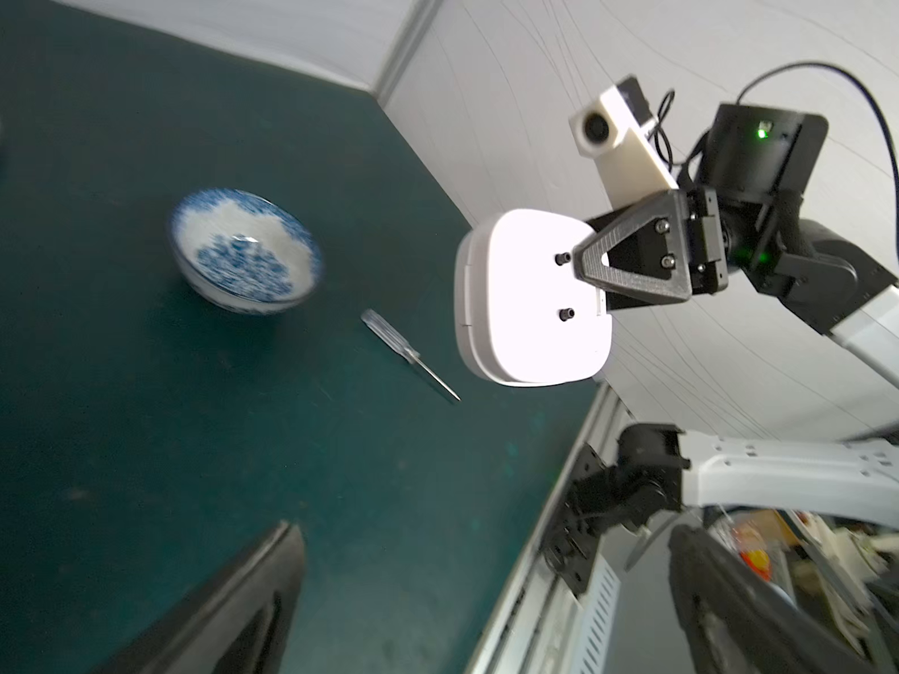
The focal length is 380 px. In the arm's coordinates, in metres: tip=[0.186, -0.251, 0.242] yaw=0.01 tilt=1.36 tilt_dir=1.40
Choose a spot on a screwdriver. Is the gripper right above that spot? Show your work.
Screwdriver: pixel (371, 316)
Spot straight below the gripper: (224, 671)
Offset right in the picture ≈ 0.017 m
Offset up in the picture ≈ 0.291 m
Picture right, in the arm's axes = (cos(yaw), sin(yaw)) = (cos(0.01), sin(0.01)) = (1.000, 0.010)
Picture up, in the arm's axes = (-sin(yaw), cos(yaw)) = (-0.010, 1.000)
Move = offset right × picture right + offset up × picture up = 0.017 × (1.000, 0.010) + 0.291 × (-0.010, 1.000) = (0.014, 0.291) m
Goal = tip + move = (0.186, -0.251) + (0.014, 0.291) = (0.200, 0.040) m
Distance to move = √(0.014² + 0.291²) = 0.291 m
Lined up (within 0.02 m)? 0.291 ≥ 0.02, so no
